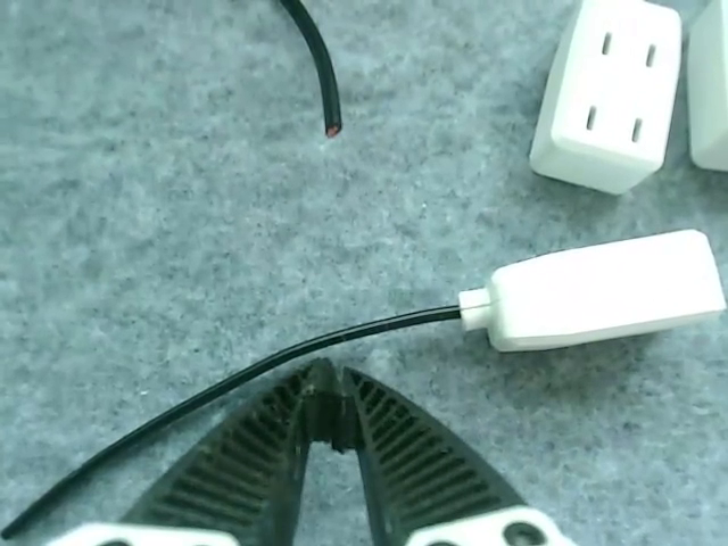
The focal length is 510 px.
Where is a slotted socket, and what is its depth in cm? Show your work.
Pixel: (609, 92)
Endpoints: (548, 78), (672, 108)
Apparent span = sqrt((672 - 548)^2 + (108 - 78)^2) = 128 px
True span: about 3.2 cm
Distance from the camera = focal length * true span / apparent span = 510 * 3.2 / 128 = 12.8 cm
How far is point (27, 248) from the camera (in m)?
0.147
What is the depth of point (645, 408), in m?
0.136
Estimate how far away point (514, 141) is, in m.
0.151
